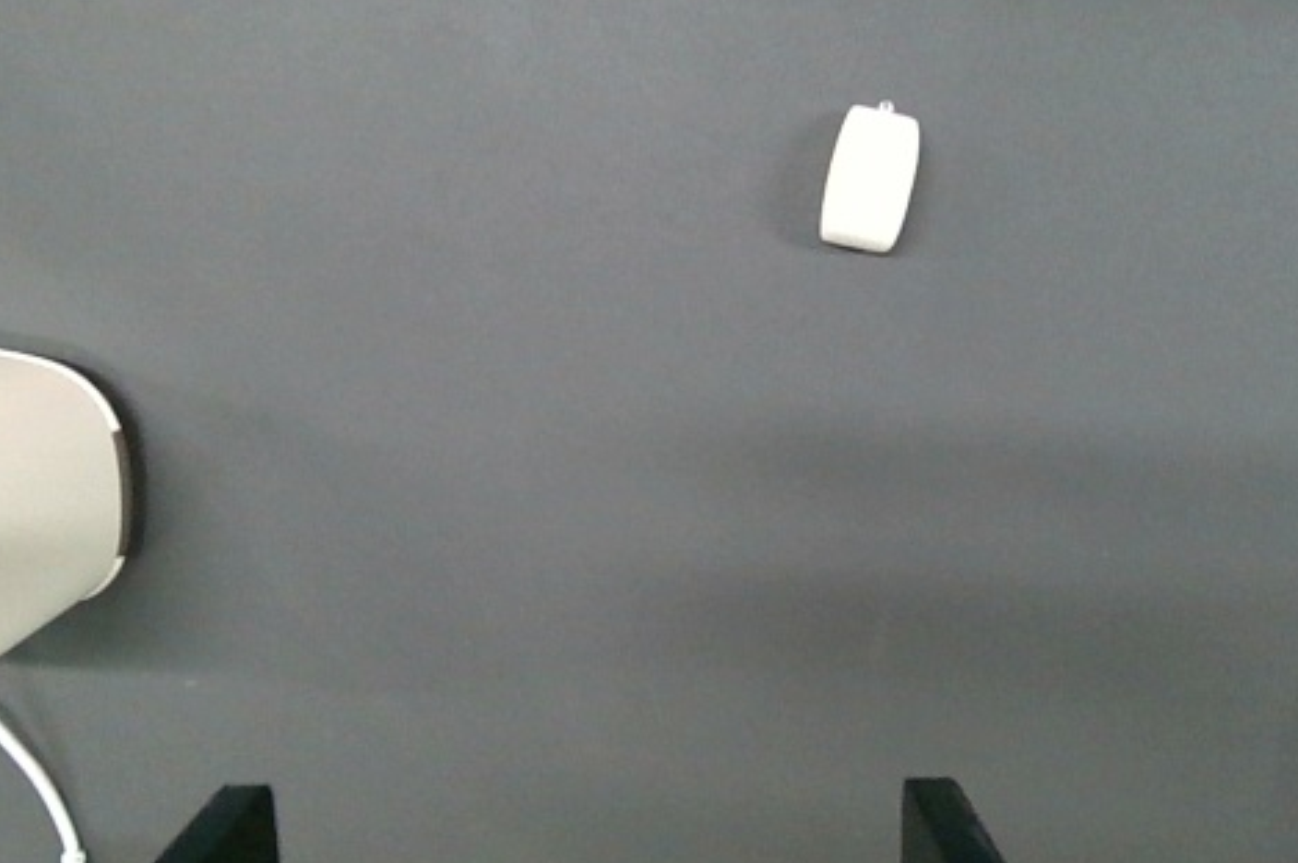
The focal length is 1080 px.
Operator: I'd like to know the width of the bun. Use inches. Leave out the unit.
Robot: 1.6
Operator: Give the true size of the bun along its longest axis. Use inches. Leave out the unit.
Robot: 2.8
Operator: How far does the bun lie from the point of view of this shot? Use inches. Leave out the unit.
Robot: 19.1
